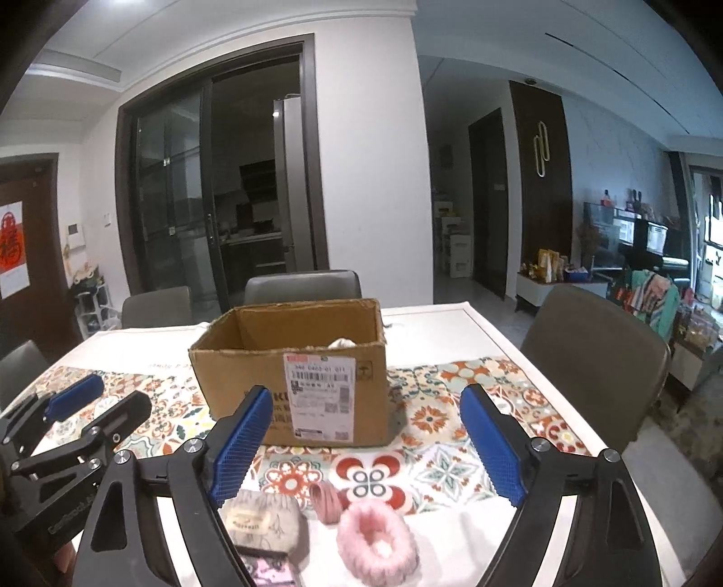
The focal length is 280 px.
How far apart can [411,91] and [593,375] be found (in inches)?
61.98

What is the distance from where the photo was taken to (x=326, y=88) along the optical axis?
1.165 m

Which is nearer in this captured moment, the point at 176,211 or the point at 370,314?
the point at 370,314

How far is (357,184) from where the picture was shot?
54.32 inches

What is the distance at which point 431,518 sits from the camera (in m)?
0.220

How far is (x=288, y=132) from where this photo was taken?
1423 mm

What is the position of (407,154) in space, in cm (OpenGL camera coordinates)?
(22.7, 84.7, -132.3)

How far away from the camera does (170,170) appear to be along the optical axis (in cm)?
135.9

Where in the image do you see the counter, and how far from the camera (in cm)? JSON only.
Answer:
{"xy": [457, 325], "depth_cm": 64.1}

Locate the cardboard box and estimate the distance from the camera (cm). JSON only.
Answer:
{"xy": [294, 361], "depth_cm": 27.3}

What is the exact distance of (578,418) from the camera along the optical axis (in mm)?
295

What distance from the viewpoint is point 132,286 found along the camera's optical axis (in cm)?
153.7

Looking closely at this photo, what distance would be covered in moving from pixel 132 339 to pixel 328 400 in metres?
0.827

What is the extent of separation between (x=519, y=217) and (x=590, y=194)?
3.329 ft

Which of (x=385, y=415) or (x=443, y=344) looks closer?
(x=385, y=415)

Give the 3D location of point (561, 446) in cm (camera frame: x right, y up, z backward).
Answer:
(25.6, -17.7, -26.6)

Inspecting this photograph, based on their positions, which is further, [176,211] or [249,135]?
[249,135]

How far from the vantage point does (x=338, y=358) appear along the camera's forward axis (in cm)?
27.1

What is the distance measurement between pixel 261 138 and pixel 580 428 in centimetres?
397.8

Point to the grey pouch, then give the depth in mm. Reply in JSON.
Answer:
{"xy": [265, 526], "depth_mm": 184}
